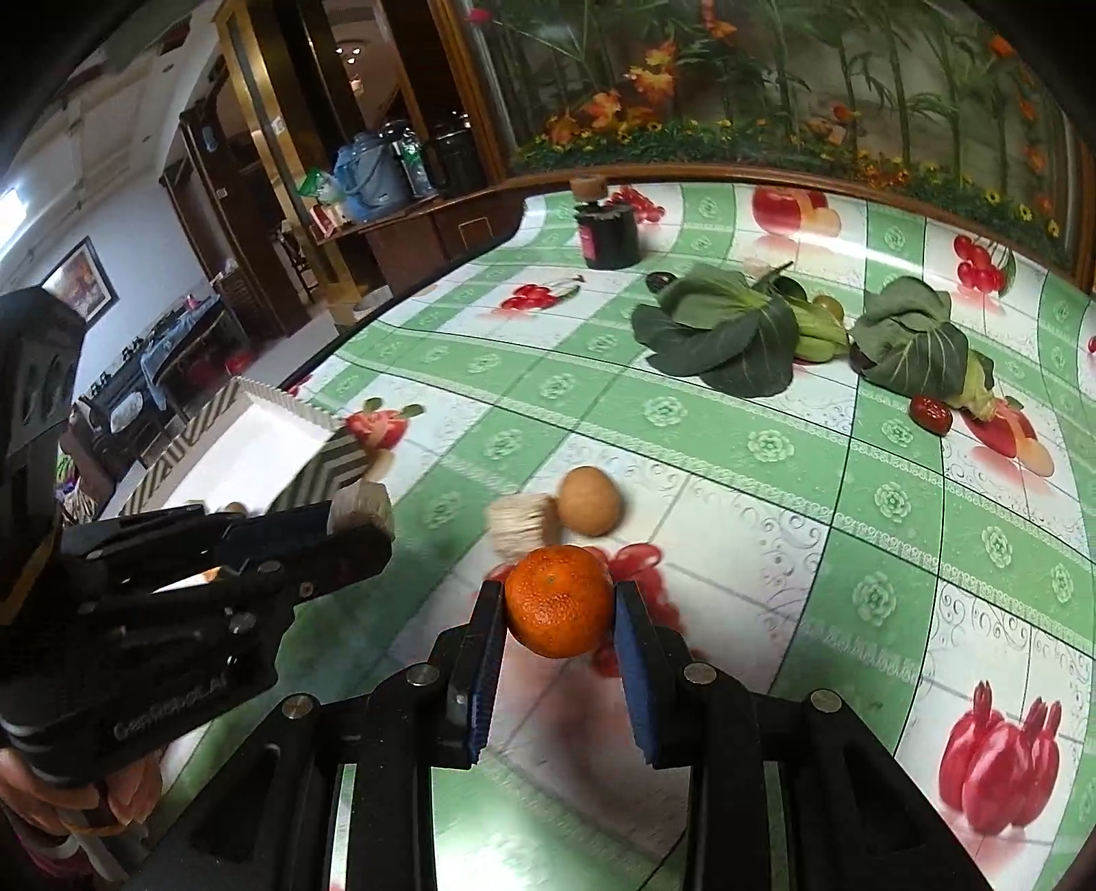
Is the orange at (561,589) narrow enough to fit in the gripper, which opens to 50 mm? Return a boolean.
True
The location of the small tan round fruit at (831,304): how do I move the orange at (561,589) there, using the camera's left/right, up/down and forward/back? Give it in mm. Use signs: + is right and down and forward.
(+184, -149, +110)
